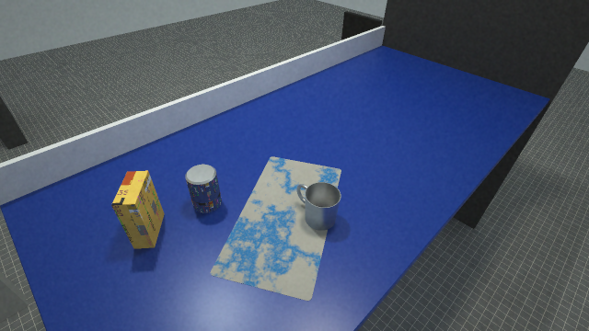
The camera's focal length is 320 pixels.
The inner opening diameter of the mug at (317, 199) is 8.3 centimeters.
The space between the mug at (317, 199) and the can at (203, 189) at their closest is 19.9 centimeters.
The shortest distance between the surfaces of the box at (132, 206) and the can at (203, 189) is 7.3 centimeters.
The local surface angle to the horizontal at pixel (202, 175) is 0°.
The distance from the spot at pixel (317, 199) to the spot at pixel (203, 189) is 28.4 centimeters.
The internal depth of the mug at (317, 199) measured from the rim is 8.4 centimeters.
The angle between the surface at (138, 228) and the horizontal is 90°.
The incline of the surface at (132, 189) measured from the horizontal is 0°.
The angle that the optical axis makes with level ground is 40°.
